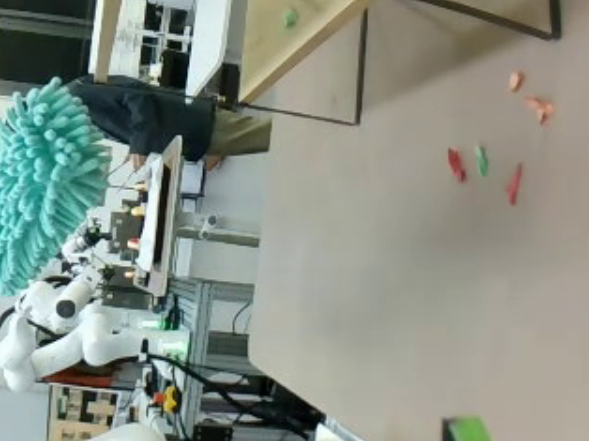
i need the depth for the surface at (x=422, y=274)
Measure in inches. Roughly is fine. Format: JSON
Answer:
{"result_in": 26}
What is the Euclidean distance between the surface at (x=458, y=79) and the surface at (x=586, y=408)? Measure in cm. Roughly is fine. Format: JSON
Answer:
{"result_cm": 34}
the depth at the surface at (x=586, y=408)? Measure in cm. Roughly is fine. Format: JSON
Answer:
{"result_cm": 42}
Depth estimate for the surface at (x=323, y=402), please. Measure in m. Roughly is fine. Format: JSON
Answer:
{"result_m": 0.85}
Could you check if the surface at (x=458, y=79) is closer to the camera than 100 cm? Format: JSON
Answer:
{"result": true}
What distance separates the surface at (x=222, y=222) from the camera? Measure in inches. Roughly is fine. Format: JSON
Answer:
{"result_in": 125}
